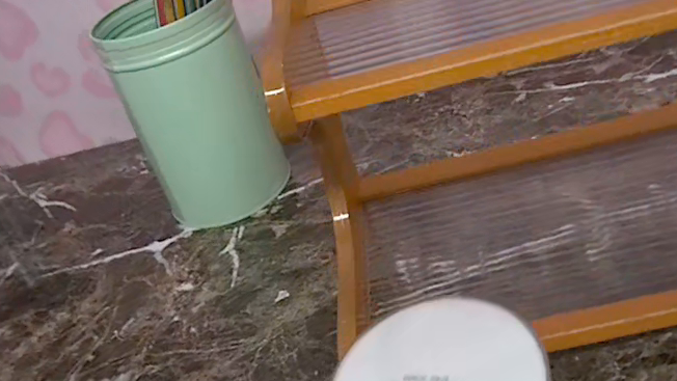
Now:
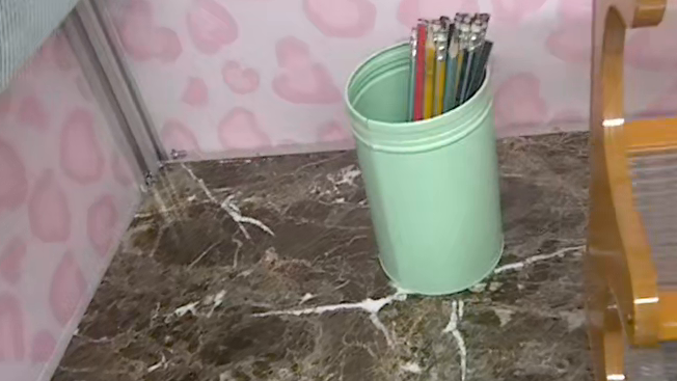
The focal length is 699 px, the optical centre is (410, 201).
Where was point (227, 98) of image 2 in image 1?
[41, 103]
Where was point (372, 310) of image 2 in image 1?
[156, 250]
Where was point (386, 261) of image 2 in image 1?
[171, 203]
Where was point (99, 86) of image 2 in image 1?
out of view
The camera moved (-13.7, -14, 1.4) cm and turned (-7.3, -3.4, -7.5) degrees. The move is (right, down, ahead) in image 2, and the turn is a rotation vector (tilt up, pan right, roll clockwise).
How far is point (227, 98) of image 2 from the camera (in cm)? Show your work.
Match in image 1: (41, 103)
Lens distortion: small
With the camera's turn undone = (41, 103) rotated by (7.3, 3.4, 7.5) degrees = (104, -31)
Disparity in y = -31 - 98 = -129 px
Pixels from centre = -31 - 201 = -232 px
Depth = (focal length * move down - pixels from centre * move ahead) / disparity = (699 * (-14) - (-232) * 1.4) / (-129) = (-9786 - (-324.8)) / (-129) = -9461.2 / (-129) = 73.3 cm
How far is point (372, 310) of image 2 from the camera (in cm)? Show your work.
Match in image 1: (156, 250)
Lens distortion: small
With the camera's turn undone = (156, 250) rotated by (7.3, 3.4, 7.5) degrees = (203, 131)
Disparity in y = 131 - 310 = -179 px
Pixels from centre = 131 - 201 = -70 px
Depth = (focal length * move down - pixels from centre * move ahead) / disparity = (699 * (-14) - (-70) * 1.4) / (-179) = (-9786 - (-98)) / (-179) = -9688 / (-179) = 54.1 cm
